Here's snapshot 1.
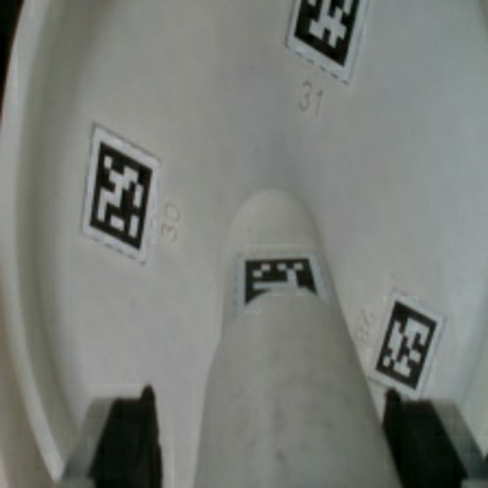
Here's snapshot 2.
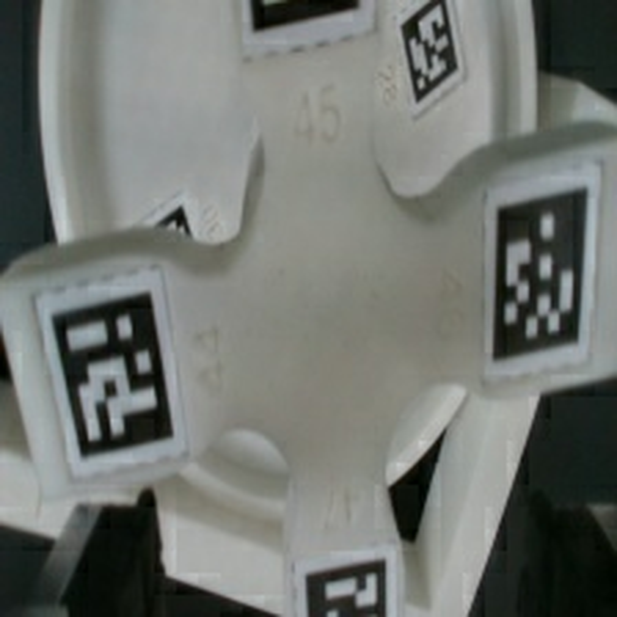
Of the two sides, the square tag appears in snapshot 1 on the left.
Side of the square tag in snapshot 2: left.
